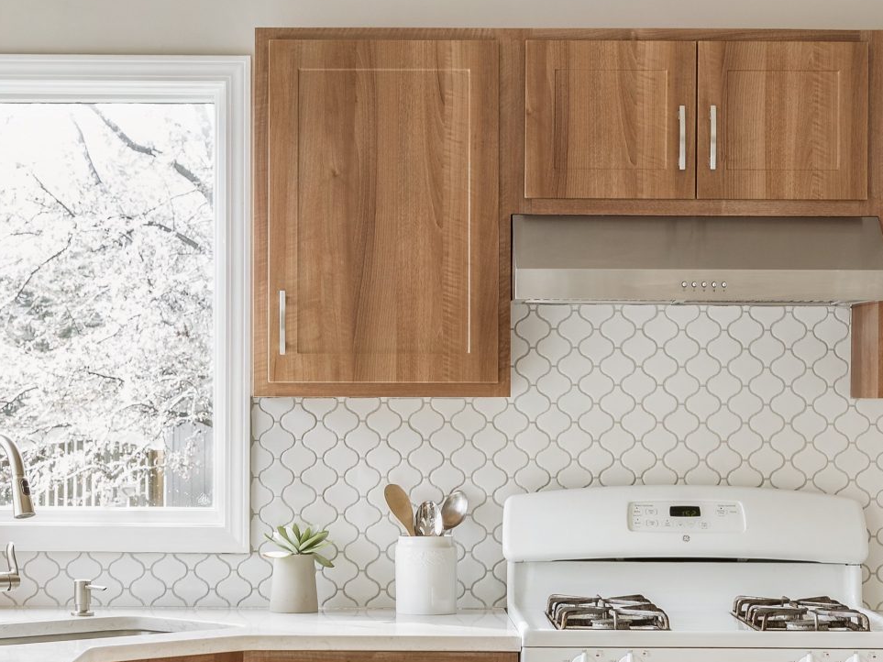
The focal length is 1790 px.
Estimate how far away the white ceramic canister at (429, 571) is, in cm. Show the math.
Endpoints: (425, 536), (425, 616)
Actual size: about 18.4 cm
Size in the image = 616 - 536 = 80 px
Distance from the camera = focal length * actual size / size in the image = 1790 * 18.4 / 80 = 411.7 cm
